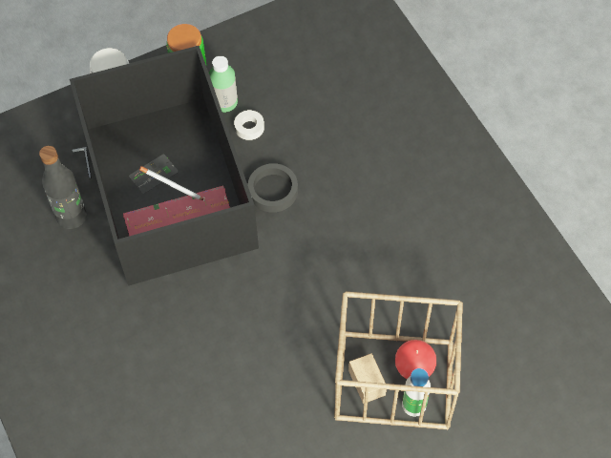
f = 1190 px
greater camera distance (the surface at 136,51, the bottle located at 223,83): the surface at 136,51
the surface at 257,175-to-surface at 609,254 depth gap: 3.1 feet
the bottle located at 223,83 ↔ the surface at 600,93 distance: 5.2 feet
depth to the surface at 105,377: 7.1 feet
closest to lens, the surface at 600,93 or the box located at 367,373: the box located at 367,373
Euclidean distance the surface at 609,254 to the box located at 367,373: 4.6 feet
